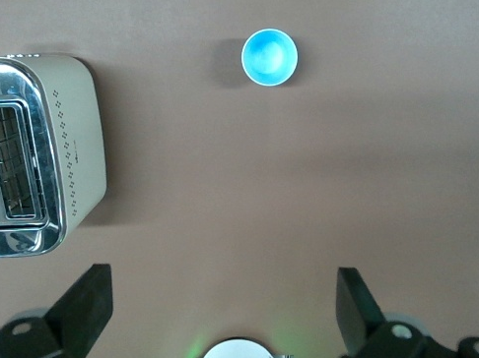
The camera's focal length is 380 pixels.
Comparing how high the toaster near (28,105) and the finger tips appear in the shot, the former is higher.
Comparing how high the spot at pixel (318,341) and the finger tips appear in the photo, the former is lower.
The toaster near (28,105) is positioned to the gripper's left.
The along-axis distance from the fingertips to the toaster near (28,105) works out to 283 millimetres.
